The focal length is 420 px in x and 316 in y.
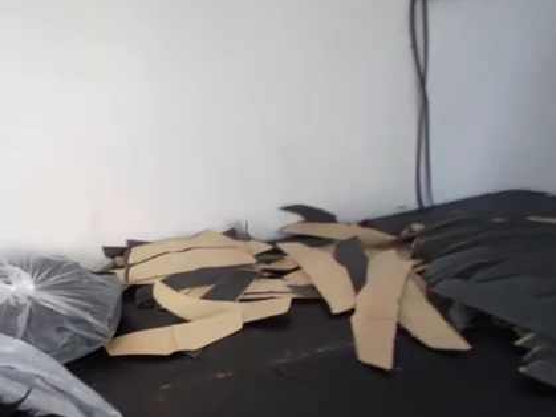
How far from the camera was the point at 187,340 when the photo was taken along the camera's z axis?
21.45 inches

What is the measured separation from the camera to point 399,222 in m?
0.98

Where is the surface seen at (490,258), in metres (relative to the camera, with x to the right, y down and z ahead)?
(0.225, 0.082, 0.679)

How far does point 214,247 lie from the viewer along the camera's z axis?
27.82 inches

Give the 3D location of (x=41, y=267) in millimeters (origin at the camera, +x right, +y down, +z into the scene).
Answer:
(-310, 113, 533)

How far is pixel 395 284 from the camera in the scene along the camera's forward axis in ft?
2.13

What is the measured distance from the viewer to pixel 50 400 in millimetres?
391

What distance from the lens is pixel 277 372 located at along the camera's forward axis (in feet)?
1.68

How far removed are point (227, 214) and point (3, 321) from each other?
1.464 feet

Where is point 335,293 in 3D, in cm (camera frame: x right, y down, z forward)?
(6.7, 14.9, 65.0)

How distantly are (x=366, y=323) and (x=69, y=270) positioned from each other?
368mm

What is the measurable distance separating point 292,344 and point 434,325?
0.15m

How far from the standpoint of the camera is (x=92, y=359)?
1.695 ft

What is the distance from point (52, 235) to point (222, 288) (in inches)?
11.83

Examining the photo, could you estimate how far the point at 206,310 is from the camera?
590 millimetres

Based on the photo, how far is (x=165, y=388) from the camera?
47.8cm

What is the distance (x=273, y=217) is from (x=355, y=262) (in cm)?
16.9
